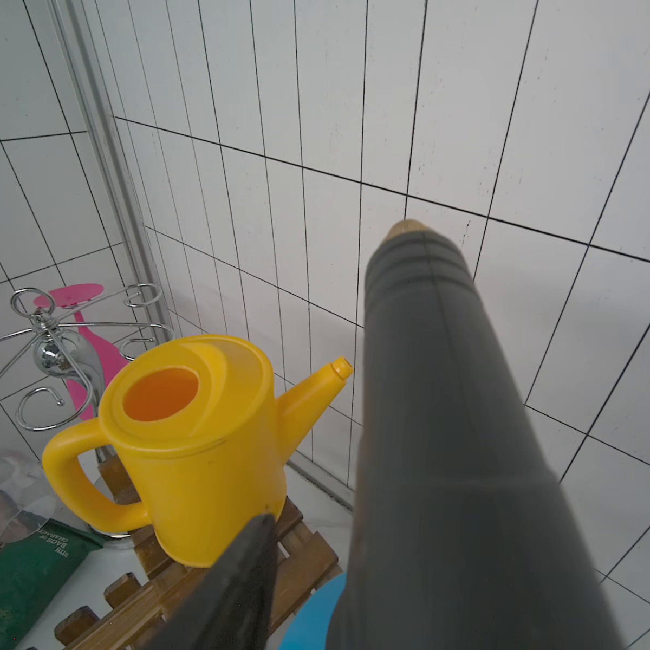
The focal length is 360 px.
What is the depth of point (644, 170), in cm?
23.3
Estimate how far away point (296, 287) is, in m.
0.485
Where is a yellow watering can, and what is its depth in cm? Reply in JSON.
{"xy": [196, 425], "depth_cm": 19.7}
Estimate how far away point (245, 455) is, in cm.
21.4
